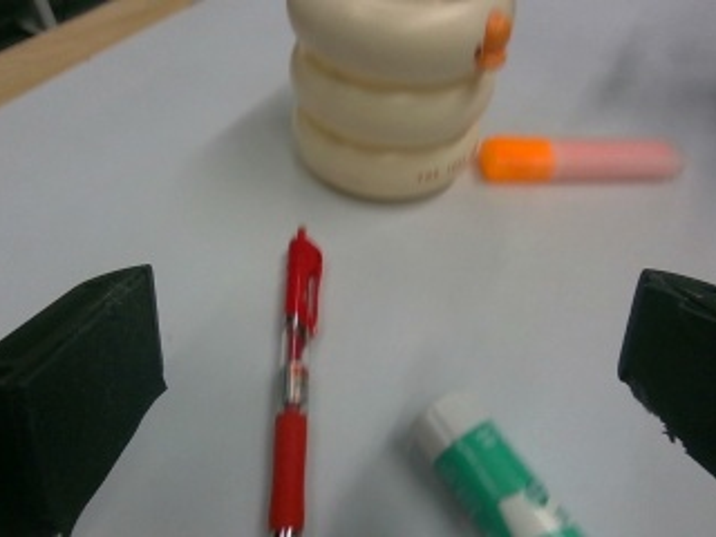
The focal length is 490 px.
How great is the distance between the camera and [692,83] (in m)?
0.366

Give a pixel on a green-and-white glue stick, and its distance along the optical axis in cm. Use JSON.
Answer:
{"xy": [493, 475], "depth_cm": 15.0}

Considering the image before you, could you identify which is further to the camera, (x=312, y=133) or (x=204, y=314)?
(x=312, y=133)

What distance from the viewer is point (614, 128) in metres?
0.321

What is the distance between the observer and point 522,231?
0.254 m

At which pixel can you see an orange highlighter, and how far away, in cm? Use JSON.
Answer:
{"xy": [578, 159], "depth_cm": 27.3}

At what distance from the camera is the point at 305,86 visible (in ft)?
0.738

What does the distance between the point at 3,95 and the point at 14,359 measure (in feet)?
1.215

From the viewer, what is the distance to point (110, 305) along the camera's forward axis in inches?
2.87

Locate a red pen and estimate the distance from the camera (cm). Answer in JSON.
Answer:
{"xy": [296, 377], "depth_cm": 18.3}

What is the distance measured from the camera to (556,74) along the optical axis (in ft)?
1.182

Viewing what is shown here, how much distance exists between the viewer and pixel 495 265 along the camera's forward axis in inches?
9.34

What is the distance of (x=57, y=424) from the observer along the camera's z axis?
0.202 ft

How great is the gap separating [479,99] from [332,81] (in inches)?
2.76

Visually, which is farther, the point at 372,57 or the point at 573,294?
the point at 573,294

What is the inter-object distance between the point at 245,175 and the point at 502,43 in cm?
14.4

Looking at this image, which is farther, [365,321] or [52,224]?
[52,224]

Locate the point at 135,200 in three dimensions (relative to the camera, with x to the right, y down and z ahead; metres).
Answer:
(-0.116, -0.035, 0.248)

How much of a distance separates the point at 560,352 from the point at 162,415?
16.3 cm

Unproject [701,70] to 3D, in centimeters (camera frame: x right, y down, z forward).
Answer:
(26.5, -15.3, 38.1)

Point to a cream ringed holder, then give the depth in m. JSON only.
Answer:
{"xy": [392, 95], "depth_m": 0.210}
